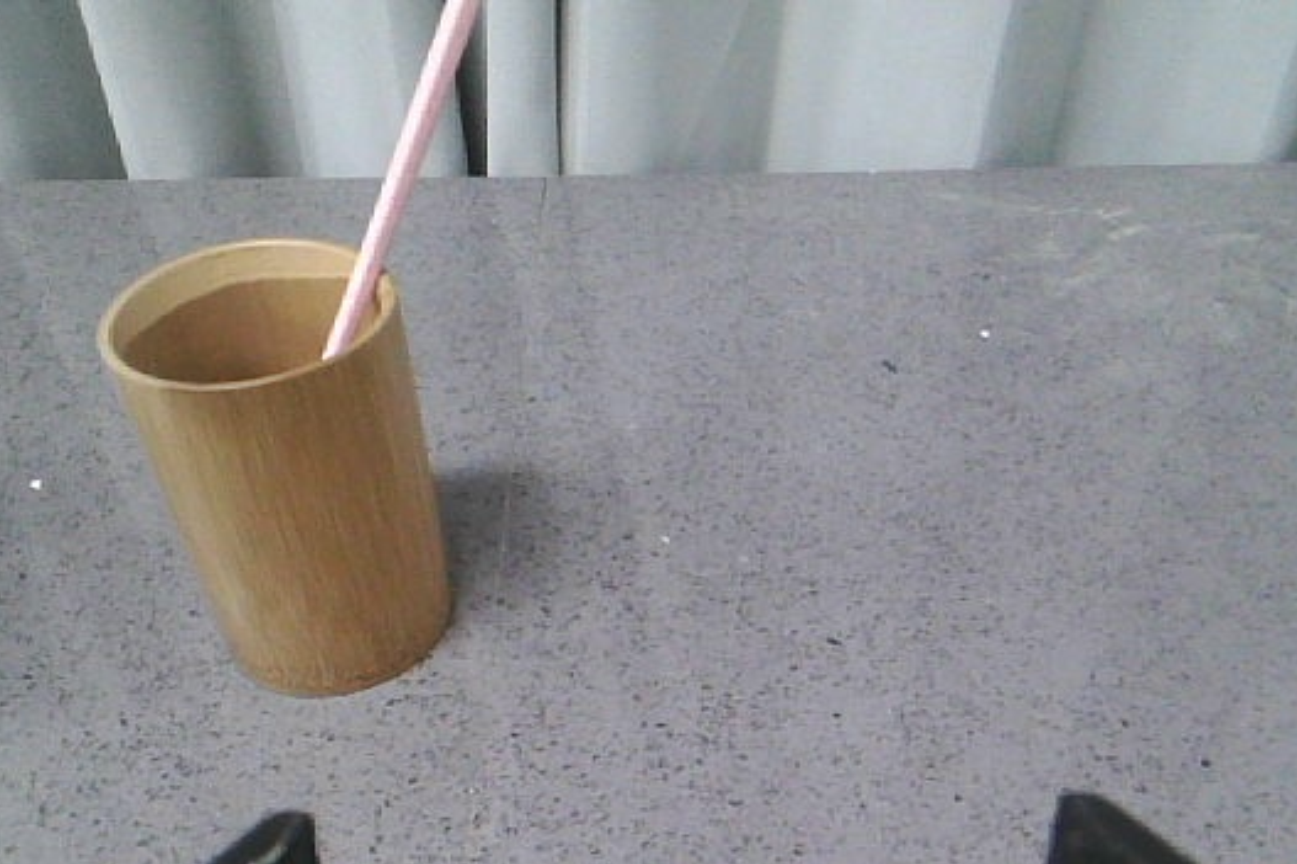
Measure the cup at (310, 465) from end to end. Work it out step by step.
True size: about 14.5 cm
Edge pixels: (216, 247), (399, 669)
Apparent size = sqrt((399 - 216)^2 + (669 - 247)^2) = 460 px
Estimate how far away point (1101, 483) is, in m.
0.491
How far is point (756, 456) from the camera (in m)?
0.505
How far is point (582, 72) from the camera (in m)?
0.651
